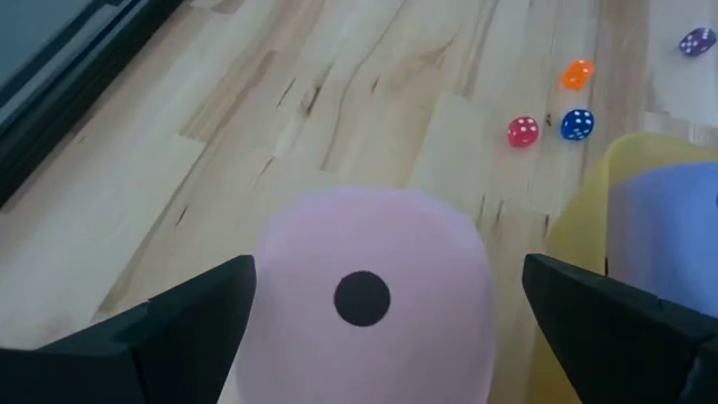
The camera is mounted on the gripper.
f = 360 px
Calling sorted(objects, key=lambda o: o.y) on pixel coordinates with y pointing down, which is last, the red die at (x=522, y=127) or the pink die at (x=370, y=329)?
the pink die
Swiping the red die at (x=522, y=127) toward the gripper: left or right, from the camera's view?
left
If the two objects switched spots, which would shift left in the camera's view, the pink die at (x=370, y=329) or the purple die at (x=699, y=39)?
the purple die
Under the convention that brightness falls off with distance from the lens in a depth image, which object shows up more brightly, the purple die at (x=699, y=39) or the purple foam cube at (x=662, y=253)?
the purple foam cube
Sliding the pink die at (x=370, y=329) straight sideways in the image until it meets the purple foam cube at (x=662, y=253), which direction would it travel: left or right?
right
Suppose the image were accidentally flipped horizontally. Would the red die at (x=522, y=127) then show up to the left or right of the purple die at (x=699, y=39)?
right
